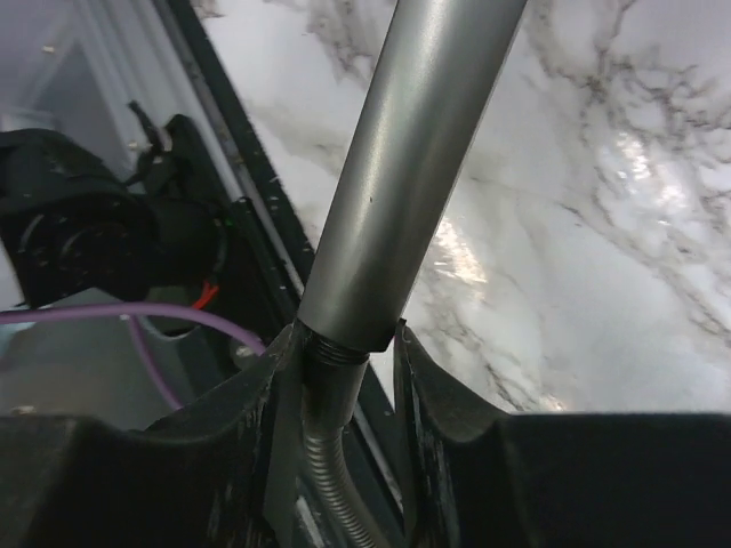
- what's the real distance the spot at (490, 407) to the spot at (217, 446)
No need to be exact.
- 0.05 metres
- i need the depth for the spot at (103, 239)
No need to be exact.
- 0.23 metres
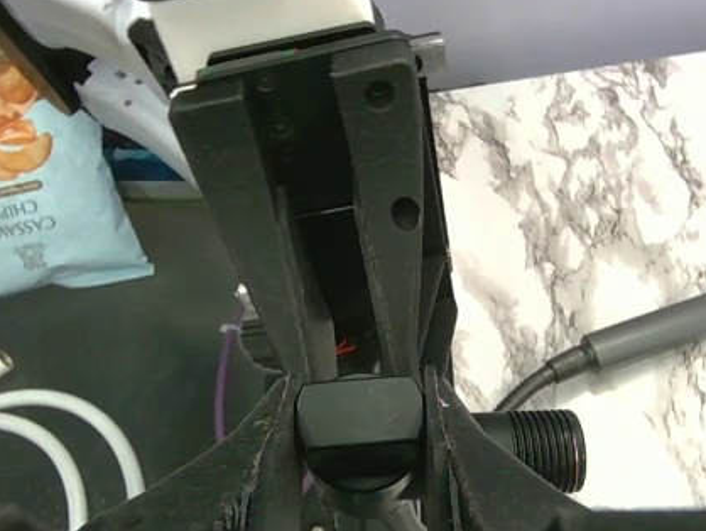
- what's the real distance the spot at (605, 372) to the spot at (468, 213)
No need to be exact.
- 0.19 metres
- i need the depth for the spot at (605, 372)
No need to be exact.
- 0.51 metres
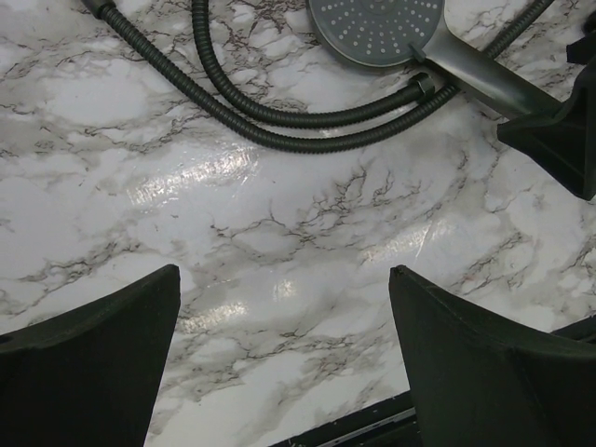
- what's the real distance the spot at (331, 256) to the spot at (512, 381)
No need to be exact.
- 0.28 metres
- i need the depth for the spot at (511, 201)
No need to be exact.
- 0.36 metres
